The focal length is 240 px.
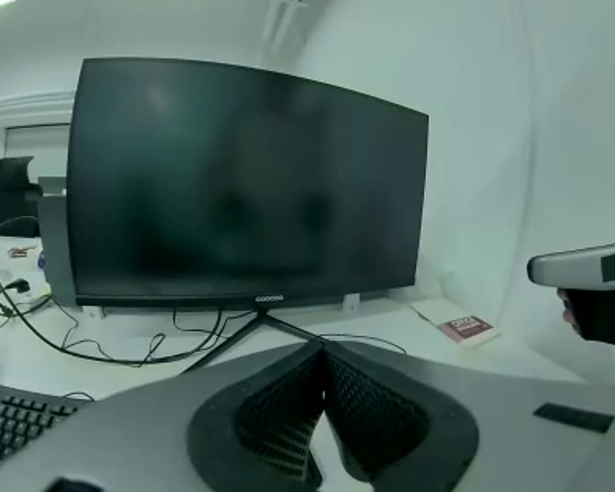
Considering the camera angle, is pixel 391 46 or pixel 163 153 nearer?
pixel 163 153

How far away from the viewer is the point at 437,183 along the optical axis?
677 mm

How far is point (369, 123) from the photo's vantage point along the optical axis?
36.0cm

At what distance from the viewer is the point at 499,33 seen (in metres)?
0.388

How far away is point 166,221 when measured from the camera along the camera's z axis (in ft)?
0.970

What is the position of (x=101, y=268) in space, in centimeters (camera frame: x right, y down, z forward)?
(-28.8, 3.6, 27.8)

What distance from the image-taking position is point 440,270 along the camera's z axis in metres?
0.674

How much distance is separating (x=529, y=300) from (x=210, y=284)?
0.648 m

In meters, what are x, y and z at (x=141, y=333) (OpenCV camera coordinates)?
(-0.311, 0.167, 0.388)

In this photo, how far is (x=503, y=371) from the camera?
1.126 feet

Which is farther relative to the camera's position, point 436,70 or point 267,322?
point 436,70

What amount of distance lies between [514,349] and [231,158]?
657 millimetres

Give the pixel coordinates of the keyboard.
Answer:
(7, 424)

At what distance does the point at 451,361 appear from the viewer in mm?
385

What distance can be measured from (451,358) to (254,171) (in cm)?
48.0

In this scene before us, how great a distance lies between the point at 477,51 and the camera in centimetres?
46.8

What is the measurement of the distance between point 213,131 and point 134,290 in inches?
9.84
